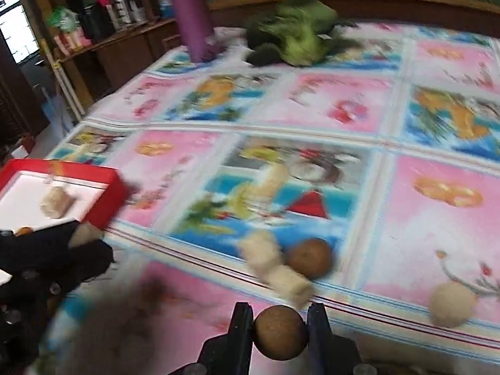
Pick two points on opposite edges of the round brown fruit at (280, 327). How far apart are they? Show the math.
True span ≈ 2.0 cm
Opposite edges: (280, 305), (280, 361)
Span in pixels = 361 - 305 = 56 px
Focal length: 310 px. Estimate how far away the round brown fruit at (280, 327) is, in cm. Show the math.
Distance = focal length · true span / span in pixels = 310 · 2.0 / 56 = 11.1 cm
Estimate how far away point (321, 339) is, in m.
0.096
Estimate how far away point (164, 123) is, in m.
0.339
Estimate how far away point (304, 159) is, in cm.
24.7
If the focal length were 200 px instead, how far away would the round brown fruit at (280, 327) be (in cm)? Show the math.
Distance = focal length · true span / span in pixels = 200 · 2.0 / 56 = 7.1 cm
